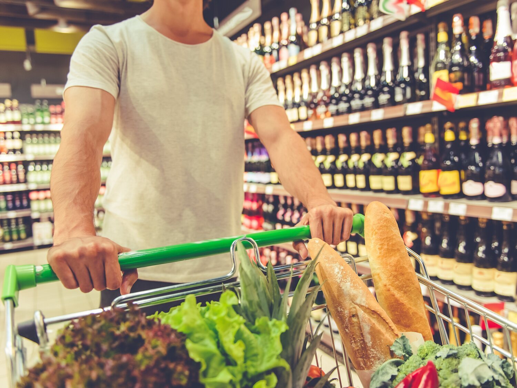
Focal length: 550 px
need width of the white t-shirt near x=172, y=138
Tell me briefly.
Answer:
Around 0.4 m, I'd say.
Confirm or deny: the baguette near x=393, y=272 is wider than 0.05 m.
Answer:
yes
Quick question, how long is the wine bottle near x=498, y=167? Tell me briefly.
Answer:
About 0.3 m.
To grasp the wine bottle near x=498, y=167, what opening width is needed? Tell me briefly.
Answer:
Somewhere near 0.1 m.
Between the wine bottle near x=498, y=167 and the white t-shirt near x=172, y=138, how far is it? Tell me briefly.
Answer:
Looks like 1.2 m.
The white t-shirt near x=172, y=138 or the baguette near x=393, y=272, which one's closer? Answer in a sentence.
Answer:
The nearer one is the baguette.
